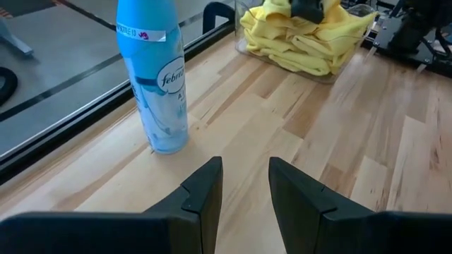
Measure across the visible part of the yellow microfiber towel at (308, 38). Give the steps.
Actual size ~ 21.6 cm
Opposite edges: (246, 38), (361, 38)
Size in pixels = 361 - 246 = 115 px
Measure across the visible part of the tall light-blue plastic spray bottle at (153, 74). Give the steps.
Actual size ~ 5.4 cm
Opposite edges: (130, 79), (184, 69)
Size in pixels = sqrt((184 - 130)**2 + (79 - 69)**2) = 55 px
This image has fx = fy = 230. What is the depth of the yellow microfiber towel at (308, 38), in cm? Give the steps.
Depth = focal length * actual size / size in pixels = 230 * 21.6 / 115 = 43.2 cm
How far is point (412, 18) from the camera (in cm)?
48.8
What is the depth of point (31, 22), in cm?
216.5
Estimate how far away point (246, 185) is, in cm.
30.0
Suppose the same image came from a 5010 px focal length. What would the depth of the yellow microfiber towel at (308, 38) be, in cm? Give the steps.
Depth = focal length * actual size / size in pixels = 5010 * 21.6 / 115 = 941.0 cm
